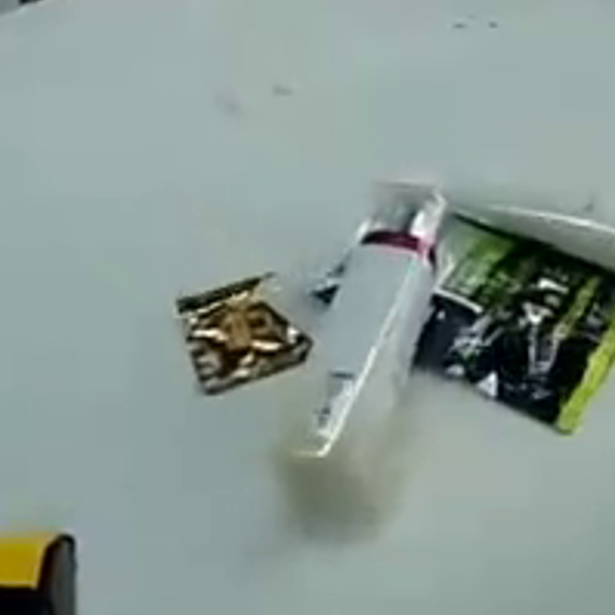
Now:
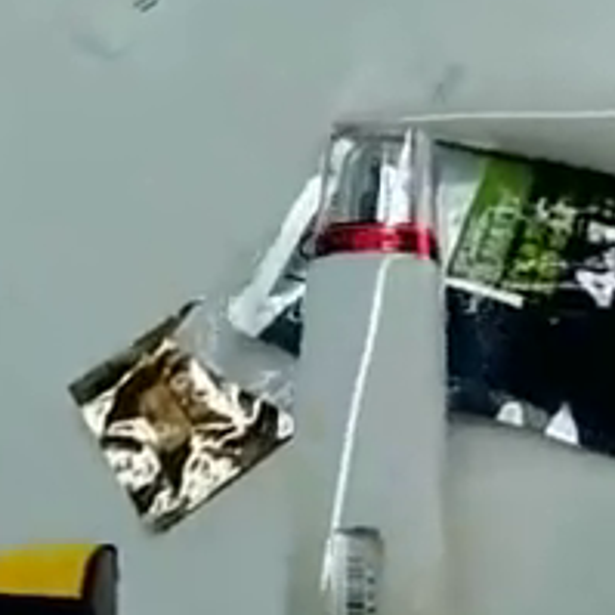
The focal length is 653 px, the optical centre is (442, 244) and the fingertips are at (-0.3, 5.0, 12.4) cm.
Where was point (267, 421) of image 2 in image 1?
[301, 347]
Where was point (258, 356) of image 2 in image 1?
[308, 308]
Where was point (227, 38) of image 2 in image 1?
[325, 125]
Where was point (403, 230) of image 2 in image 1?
[414, 238]
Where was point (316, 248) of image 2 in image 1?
[361, 241]
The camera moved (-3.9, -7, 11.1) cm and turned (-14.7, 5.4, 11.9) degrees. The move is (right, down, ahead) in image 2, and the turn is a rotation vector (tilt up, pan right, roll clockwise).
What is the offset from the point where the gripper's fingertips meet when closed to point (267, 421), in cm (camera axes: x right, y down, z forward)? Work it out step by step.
In image 1: (301, 347)
Lens distortion: noticeable, but triangulation still works here
With the camera's turn undone = (301, 347) rotated by (14.7, -5.4, -11.9) degrees = (245, 214)
Disparity in y = 214 − 421 = -207 px
Pixels from centre = 214 − 244 = -30 px
Depth = (focal length × move down − pixels from centre × move ahead) ÷ disparity = (653 × (-7) − (-30) × 11.1) ÷ (-207) = (-4571 − (-333)) ÷ (-207) = -4238 ÷ (-207) = 20.5 cm
Right of the camera ≈ -5.8 cm
Down from the camera ≈ 5.9 cm
Offset = (right, down, depth) − fingertips = (-5.8, 5.9, 20.5) − (-0.3, 5.0, 12.4) = (-5.5, 0.9, 8.1) cm
Would closing now pinch that exact spot? no
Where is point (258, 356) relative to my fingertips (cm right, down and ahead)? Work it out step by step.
In image 1: (308, 308)
Lens distortion: small
With the camera's turn undone = (308, 308) rotated by (14.7, -5.4, -11.9) degrees = (241, 174)
Disparity in y = 174 − 356 = -182 px
Pixels from centre = 174 − 244 = -70 px
Depth = (focal length × move down − pixels from centre × move ahead) ÷ disparity = (653 × (-7) − (-70) × 11.1) ÷ (-182) = (-4571 − (-777)) ÷ (-182) = -3794 ÷ (-182) = 20.8 cm
Right of the camera ≈ -6.1 cm
Down from the camera ≈ 3.7 cm
Offset = (right, down, depth) − fingertips = (-6.1, 3.7, 20.8) − (-0.3, 5.0, 12.4) = (-5.8, -1.3, 8.4) cm
Would closing now pinch that exact spot? no
